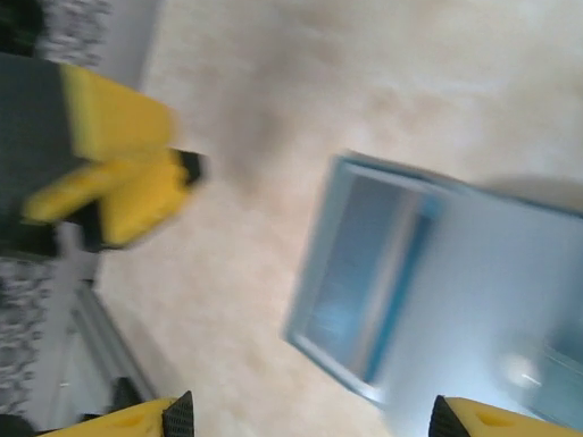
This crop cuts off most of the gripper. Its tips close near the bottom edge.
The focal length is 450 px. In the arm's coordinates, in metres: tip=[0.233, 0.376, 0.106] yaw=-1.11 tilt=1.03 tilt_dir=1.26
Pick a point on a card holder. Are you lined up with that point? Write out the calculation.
Card holder: at (359, 269)
Going straight down, the gripper lands at: (508, 387)
Error right in the image ≈ -0.065 m
Error up in the image ≈ 0.048 m
Image right, in the arm's axes = (cos(yaw), sin(yaw)) = (cos(-1.11), sin(-1.11)) = (0.445, -0.896)
Image up, in the arm's axes = (-sin(yaw), cos(yaw)) = (0.896, 0.445)
Move = error right × image right + error up × image up = -0.065 × (0.445, -0.896) + 0.048 × (0.896, 0.445) = (0.014, 0.080) m
New position = tip + move = (0.233, 0.376) + (0.014, 0.080) = (0.247, 0.456) m
Length of the move = √(0.014² + 0.080²) = 0.081 m
Lined up (within 0.02 m)? 0.081 ≥ 0.02, so no
